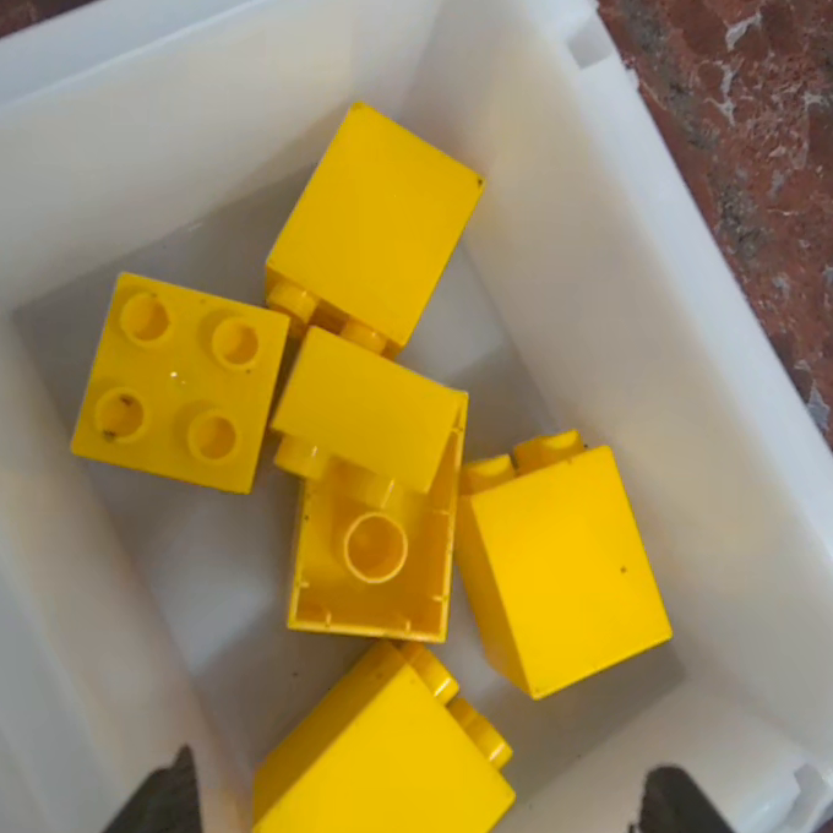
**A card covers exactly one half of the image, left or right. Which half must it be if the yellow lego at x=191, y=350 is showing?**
right

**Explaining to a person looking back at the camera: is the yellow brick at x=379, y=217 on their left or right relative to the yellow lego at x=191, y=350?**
left

